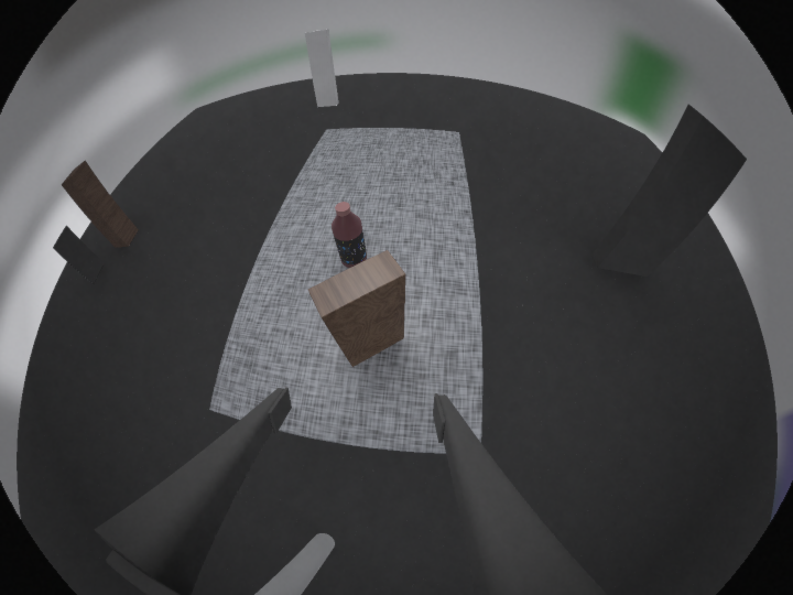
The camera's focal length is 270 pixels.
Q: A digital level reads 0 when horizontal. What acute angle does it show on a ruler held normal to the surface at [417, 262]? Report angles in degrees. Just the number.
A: 90
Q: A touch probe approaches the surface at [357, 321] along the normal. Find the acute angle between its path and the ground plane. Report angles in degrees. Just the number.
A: 0
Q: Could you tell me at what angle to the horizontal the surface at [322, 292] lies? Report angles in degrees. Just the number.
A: 0
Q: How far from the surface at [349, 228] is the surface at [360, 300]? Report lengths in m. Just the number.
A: 0.251
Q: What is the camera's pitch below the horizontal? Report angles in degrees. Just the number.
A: 61
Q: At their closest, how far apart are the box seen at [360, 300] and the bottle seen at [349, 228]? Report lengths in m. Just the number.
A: 0.163
